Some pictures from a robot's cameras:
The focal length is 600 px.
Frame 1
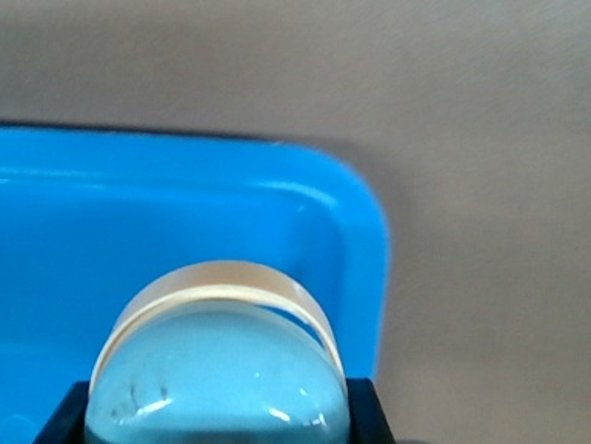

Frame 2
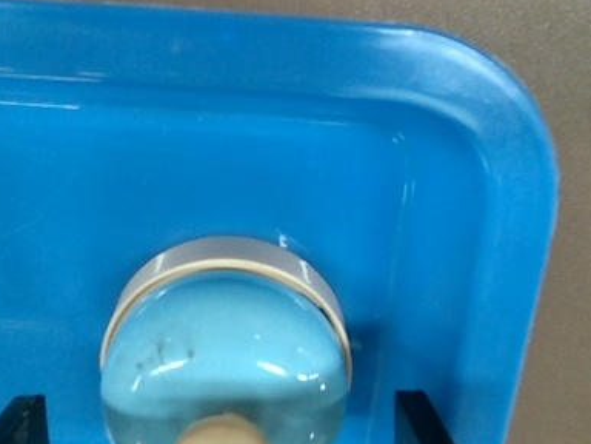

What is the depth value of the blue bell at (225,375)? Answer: 126 millimetres from the camera.
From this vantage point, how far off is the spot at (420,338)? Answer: The depth is 150 millimetres.
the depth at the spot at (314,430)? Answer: Depth: 136 millimetres.
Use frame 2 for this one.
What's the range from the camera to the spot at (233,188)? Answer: Roughly 151 millimetres.
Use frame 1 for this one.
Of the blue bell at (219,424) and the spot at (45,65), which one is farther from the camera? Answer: The spot at (45,65) lies farther out.
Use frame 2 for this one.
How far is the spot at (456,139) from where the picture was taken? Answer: The depth is 125 millimetres.
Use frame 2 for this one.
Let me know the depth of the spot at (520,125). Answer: It's roughly 117 millimetres from the lens.
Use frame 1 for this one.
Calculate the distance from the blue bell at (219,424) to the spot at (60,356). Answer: I'd say 146 millimetres.
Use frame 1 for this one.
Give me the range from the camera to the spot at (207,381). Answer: 119 millimetres, roughly.
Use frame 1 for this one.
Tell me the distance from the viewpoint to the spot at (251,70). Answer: The depth is 207 millimetres.
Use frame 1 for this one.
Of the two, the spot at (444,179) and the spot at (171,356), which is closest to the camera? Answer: That would be the spot at (171,356).
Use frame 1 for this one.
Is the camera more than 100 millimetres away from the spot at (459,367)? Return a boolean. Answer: true
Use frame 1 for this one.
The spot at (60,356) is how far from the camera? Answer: 238 millimetres.
